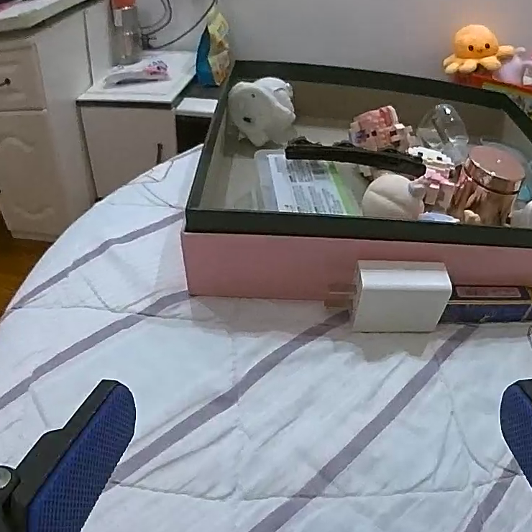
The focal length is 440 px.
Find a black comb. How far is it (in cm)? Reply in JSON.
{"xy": [353, 157], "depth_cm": 28.7}
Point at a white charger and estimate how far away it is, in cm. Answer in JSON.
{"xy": [400, 293], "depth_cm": 22.1}
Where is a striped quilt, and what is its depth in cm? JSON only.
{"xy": [324, 430], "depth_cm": 19.3}
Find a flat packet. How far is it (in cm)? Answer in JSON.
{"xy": [310, 189], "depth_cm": 27.2}
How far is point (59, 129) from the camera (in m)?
1.007
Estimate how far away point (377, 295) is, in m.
0.221
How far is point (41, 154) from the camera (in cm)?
100.9
